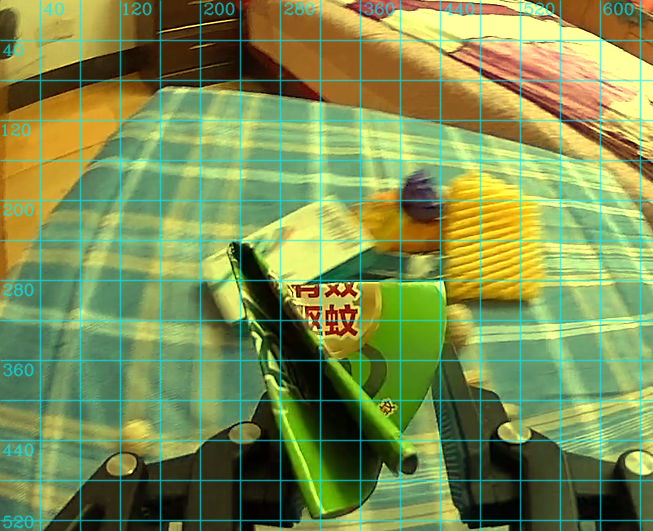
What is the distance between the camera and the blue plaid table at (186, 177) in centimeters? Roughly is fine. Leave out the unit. 32
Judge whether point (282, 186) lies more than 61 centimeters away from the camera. nope
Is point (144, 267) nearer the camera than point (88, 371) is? nope
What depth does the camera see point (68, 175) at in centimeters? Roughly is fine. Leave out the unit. 115
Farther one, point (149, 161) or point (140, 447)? point (149, 161)
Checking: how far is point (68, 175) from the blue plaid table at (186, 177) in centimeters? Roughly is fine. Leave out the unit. 113
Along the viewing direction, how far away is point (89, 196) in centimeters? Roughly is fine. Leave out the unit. 28
